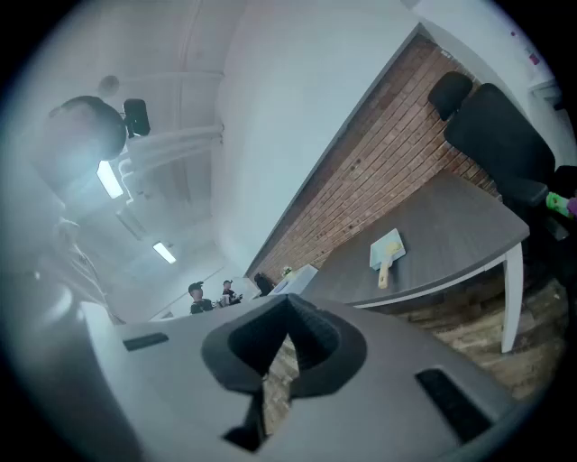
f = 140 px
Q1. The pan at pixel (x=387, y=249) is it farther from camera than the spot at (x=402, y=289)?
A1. yes

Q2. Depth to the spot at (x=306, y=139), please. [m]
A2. I'd say 0.940 metres.

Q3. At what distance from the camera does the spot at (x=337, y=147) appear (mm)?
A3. Close to 938 millimetres.

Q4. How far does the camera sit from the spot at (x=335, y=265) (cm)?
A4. Around 94.7 centimetres.

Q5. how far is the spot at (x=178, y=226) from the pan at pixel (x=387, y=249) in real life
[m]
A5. roughly 3.936 metres

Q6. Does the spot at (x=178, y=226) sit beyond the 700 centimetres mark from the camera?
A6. no

